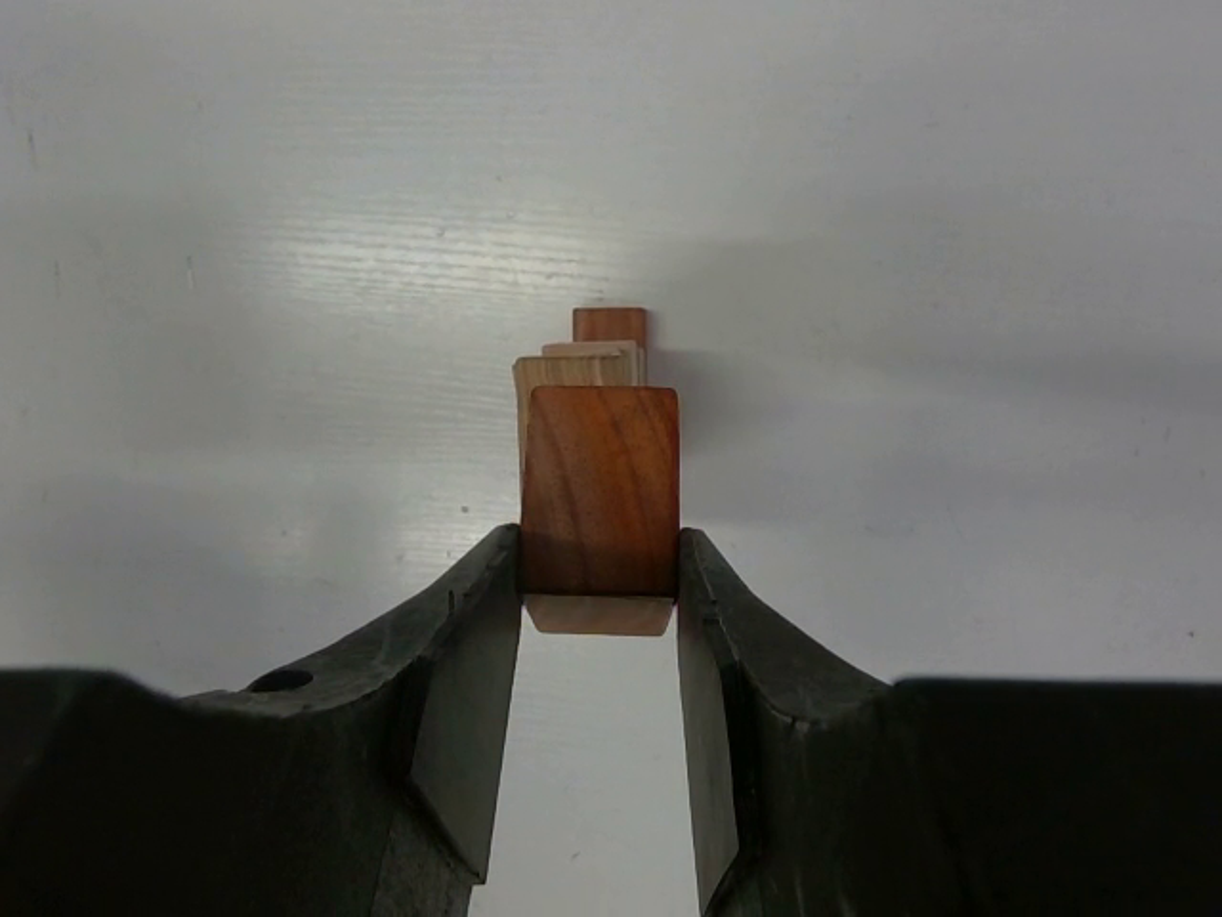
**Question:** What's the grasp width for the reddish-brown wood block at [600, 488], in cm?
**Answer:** Roughly 3.0 centimetres

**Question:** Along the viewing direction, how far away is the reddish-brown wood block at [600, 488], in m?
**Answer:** Roughly 0.144 metres

